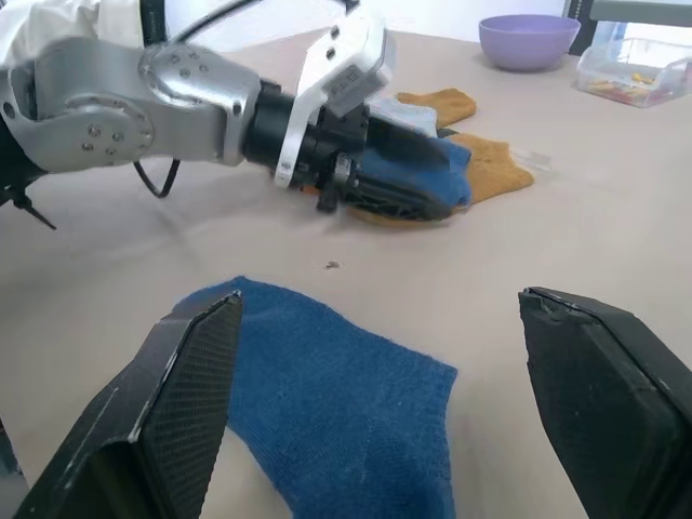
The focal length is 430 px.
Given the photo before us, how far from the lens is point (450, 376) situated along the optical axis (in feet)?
0.618

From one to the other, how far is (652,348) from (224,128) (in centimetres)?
23.8

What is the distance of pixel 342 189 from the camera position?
0.263 metres

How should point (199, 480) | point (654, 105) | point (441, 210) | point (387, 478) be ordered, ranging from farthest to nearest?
point (654, 105) → point (441, 210) → point (387, 478) → point (199, 480)

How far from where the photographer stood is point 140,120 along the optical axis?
8.97 inches

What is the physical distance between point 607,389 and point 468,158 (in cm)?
28.8

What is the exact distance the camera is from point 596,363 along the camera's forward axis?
0.070m

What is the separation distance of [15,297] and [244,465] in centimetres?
19.2

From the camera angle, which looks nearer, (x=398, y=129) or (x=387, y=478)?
(x=387, y=478)

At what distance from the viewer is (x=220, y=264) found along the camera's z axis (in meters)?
0.271

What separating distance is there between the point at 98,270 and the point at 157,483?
25.1 centimetres

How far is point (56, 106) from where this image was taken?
0.706 feet

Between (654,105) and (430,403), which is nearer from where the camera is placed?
(430,403)

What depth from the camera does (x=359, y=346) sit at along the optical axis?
8.07 inches

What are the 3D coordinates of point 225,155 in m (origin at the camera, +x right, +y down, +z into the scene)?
(-0.073, -0.067, 0.265)

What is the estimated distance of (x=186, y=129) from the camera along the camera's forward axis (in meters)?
0.243

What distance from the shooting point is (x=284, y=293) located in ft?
0.774

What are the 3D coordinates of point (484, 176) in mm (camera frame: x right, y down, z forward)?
(110, -66, 329)

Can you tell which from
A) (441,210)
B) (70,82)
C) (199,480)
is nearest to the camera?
(199,480)

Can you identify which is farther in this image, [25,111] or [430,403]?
[25,111]

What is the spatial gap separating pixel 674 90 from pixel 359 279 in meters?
0.440

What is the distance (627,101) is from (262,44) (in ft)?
2.031

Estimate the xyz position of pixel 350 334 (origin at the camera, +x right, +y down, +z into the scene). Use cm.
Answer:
(0.4, 3.6, 21.1)
